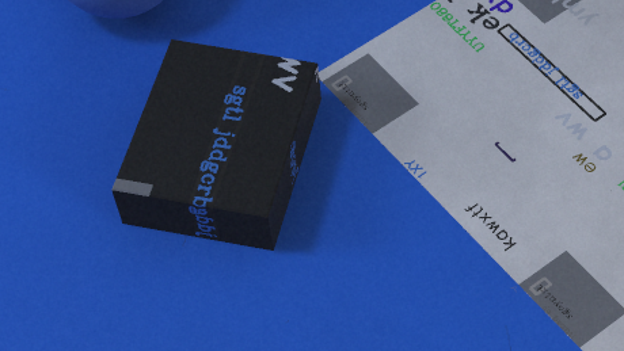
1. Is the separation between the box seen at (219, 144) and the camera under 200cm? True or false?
true
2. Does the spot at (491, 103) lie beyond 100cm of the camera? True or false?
false
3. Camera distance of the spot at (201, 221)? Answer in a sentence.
I'd say 65.5cm.
